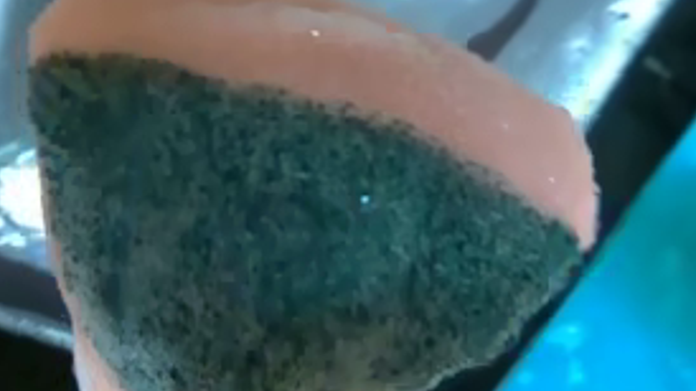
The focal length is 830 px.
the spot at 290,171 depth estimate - 88 millimeters
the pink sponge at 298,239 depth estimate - 90 millimeters
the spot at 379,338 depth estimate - 94 millimeters
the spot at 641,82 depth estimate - 247 millimeters
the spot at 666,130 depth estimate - 256 millimeters
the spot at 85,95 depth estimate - 87 millimeters
